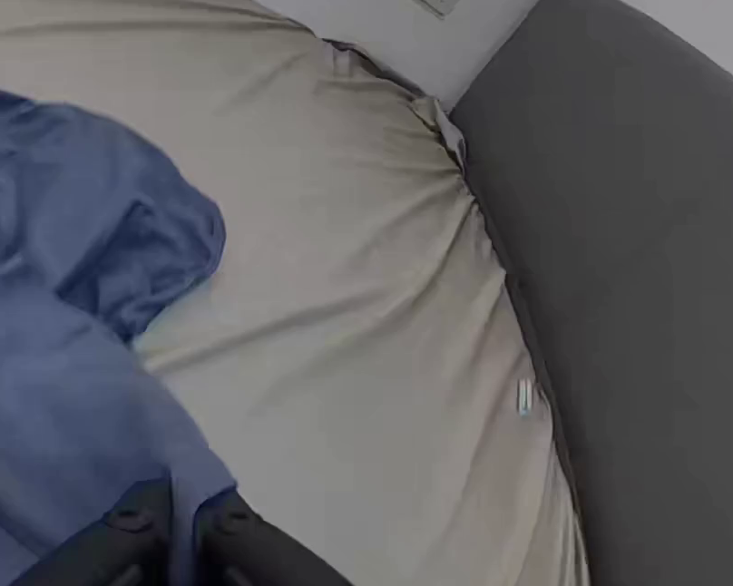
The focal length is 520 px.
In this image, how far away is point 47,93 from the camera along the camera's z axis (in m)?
0.412

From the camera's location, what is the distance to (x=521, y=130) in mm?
1021

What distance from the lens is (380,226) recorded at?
679 millimetres

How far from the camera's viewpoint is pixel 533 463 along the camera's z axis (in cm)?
59.6

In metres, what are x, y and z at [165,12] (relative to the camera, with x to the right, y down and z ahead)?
(-0.292, -0.455, 0.701)

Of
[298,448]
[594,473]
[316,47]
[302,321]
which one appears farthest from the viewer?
[316,47]

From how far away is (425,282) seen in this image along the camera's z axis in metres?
0.655

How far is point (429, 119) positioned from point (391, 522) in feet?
3.262

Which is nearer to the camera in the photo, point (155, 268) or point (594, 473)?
point (155, 268)

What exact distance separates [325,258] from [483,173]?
2.086 feet

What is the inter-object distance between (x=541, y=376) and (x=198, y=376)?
21.40 inches

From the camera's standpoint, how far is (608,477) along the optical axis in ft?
1.936

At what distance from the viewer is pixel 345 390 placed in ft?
1.476

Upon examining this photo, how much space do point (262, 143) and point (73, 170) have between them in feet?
1.016

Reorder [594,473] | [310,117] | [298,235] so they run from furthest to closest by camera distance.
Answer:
[310,117] > [594,473] > [298,235]

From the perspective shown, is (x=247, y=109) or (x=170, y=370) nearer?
(x=170, y=370)

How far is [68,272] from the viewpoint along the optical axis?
283 mm

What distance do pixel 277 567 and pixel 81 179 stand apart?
0.350 meters

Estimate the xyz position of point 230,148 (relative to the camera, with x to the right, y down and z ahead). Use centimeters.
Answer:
(-15.0, -16.7, 56.4)

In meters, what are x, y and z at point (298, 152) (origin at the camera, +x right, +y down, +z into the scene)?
(-0.083, -0.183, 0.660)

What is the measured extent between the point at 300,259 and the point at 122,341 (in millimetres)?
235

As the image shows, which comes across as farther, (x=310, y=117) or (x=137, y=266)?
(x=310, y=117)

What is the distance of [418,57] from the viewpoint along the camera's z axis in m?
1.227
